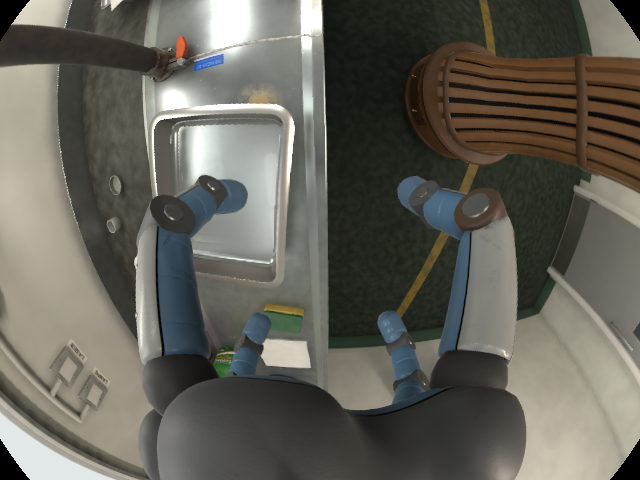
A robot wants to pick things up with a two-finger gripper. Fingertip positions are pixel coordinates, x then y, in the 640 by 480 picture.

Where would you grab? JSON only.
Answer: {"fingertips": [[187, 33], [187, 72]]}

